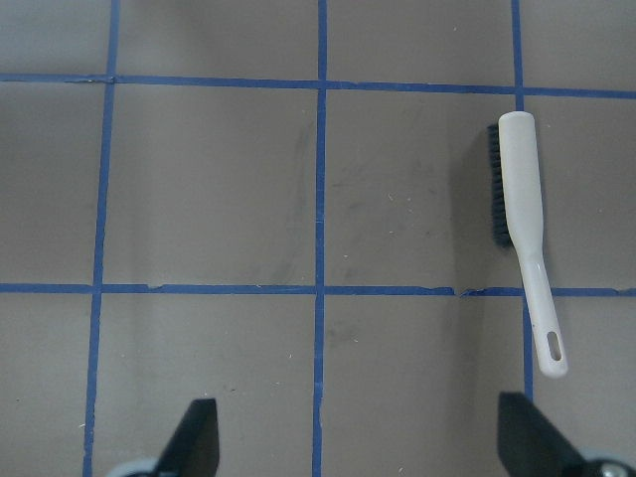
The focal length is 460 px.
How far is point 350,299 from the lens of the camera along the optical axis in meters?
0.517

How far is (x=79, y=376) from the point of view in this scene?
496 millimetres

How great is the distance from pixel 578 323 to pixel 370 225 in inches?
10.40

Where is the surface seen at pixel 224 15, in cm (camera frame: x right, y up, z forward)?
(-11.1, 26.2, 53.6)

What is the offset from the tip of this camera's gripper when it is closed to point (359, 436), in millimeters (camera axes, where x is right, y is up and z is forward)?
(32, -157, 344)

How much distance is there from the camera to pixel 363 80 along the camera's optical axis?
0.538m

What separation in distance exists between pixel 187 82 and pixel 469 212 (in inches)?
14.02

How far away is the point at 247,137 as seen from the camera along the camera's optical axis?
20.71 inches

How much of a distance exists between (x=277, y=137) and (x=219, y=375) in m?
0.273

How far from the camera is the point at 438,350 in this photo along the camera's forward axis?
51.6cm

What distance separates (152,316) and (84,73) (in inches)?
11.30

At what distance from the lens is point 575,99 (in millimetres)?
547

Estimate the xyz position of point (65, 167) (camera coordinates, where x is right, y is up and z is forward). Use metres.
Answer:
(-0.283, 0.081, 0.513)

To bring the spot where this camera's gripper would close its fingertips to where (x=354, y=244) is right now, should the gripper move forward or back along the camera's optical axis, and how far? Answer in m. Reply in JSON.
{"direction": "forward", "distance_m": 0.361}

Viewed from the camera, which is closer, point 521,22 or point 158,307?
point 158,307

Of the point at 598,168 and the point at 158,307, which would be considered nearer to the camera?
the point at 158,307

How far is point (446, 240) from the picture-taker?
527 millimetres

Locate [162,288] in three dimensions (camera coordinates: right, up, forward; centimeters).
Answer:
(-17.2, -5.3, 50.7)

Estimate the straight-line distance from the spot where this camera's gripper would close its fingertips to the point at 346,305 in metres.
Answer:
0.356

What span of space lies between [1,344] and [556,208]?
638mm

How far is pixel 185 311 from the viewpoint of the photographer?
19.94 inches

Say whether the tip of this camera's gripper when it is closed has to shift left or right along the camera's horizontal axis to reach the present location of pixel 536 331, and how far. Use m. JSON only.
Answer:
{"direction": "right", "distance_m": 0.199}

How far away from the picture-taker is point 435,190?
0.531 m

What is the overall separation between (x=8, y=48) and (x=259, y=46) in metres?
0.285
